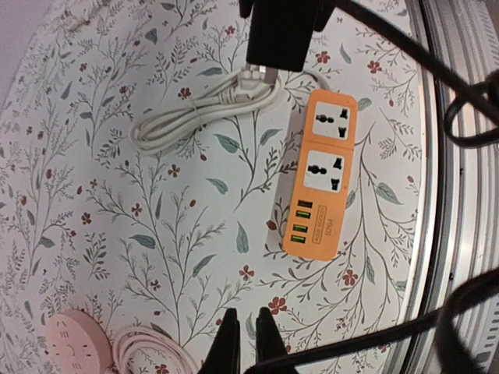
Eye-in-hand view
Operator: in camera coordinates (x forward, y left, z up), what is the position of the orange power strip? use mm.
Robot: 232, -71, 25
Operator: in camera coordinates (x forward, y left, z up), what is the position of the pink round socket? use mm.
Robot: 238, 206, -200
